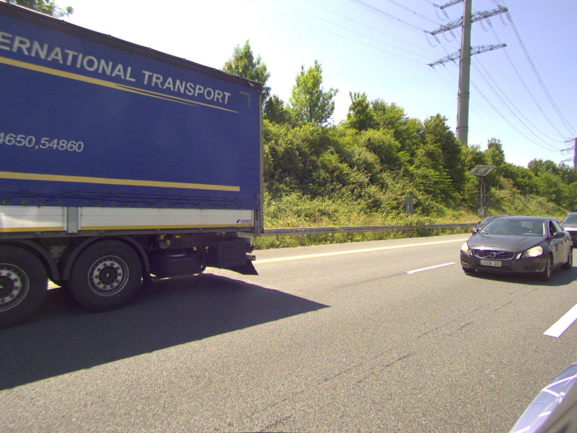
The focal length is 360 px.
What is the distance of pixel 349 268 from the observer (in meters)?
9.71

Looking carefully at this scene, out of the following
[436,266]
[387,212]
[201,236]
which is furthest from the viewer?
[387,212]

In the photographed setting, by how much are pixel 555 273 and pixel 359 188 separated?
1793cm

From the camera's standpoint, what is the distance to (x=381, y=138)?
35.7m

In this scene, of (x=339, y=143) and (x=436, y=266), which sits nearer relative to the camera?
(x=436, y=266)

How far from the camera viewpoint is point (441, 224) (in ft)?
92.4

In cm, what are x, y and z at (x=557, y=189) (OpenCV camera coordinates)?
(5731, -547, 8018)

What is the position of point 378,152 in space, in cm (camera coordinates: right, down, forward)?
(876, -602, 3556)

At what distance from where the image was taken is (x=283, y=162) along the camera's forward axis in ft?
80.9

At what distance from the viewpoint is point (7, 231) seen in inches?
168

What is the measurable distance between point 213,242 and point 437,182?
3796 centimetres

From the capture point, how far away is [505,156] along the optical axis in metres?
67.6

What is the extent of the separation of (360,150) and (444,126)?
68.6 feet

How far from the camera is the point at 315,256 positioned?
12281 millimetres

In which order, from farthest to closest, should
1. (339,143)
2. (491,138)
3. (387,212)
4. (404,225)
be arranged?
(491,138), (339,143), (387,212), (404,225)

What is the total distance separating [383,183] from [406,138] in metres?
14.6

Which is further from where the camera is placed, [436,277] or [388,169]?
[388,169]

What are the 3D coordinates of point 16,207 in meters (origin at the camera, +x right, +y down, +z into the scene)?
(-3.61, -0.12, 4.54)

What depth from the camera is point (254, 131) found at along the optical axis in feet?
23.3

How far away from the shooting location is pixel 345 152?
3102 centimetres

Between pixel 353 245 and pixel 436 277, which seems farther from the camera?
pixel 353 245

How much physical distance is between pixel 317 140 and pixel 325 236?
41.6 ft

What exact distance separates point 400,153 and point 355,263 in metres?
26.9
